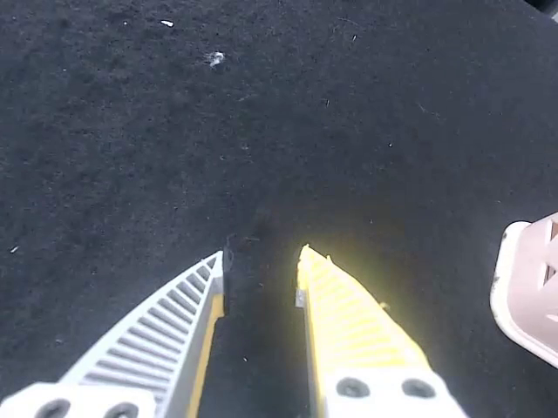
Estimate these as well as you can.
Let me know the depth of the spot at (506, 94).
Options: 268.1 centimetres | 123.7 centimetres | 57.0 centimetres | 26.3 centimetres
26.3 centimetres

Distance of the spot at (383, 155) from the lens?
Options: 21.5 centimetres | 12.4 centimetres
21.5 centimetres

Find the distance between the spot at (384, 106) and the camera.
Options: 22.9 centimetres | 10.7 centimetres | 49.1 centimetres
22.9 centimetres

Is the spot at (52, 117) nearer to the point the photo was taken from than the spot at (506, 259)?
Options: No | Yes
Yes

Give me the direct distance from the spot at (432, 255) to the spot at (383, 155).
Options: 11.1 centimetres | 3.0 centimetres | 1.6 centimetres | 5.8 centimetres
5.8 centimetres

